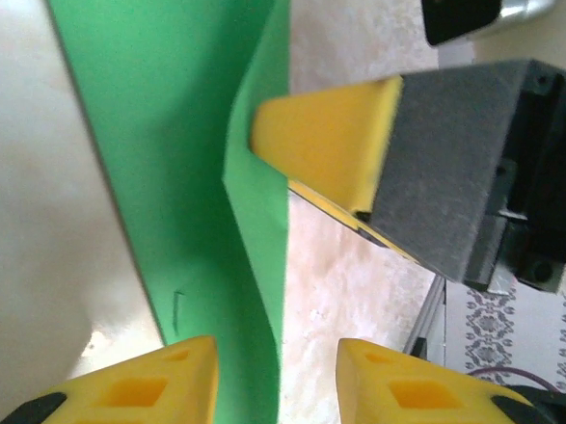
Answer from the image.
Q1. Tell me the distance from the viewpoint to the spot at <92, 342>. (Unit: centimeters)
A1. Close to 9.3 centimeters.

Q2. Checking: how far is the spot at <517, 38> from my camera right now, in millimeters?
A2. Around 139 millimeters.

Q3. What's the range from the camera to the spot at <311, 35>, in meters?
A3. Estimated at 0.192 meters.

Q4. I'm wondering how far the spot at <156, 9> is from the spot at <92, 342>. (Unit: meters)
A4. Approximately 0.091 meters.

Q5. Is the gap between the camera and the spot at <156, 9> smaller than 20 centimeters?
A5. yes

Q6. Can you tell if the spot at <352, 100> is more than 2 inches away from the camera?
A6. yes

